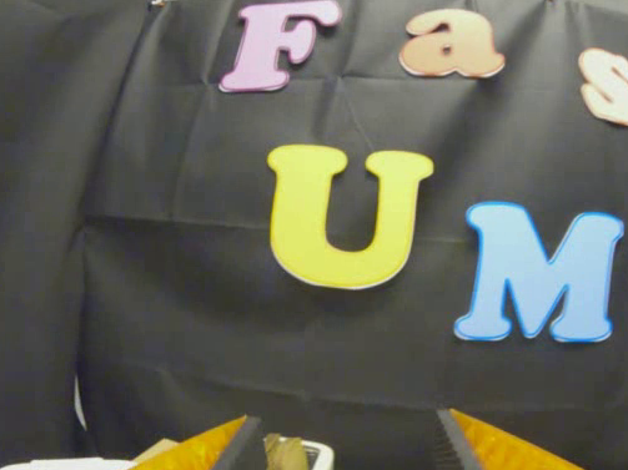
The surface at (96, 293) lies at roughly 93 cm from the camera.
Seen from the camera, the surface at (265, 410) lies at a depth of 83 cm.
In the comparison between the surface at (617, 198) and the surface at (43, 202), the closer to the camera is the surface at (617, 198).
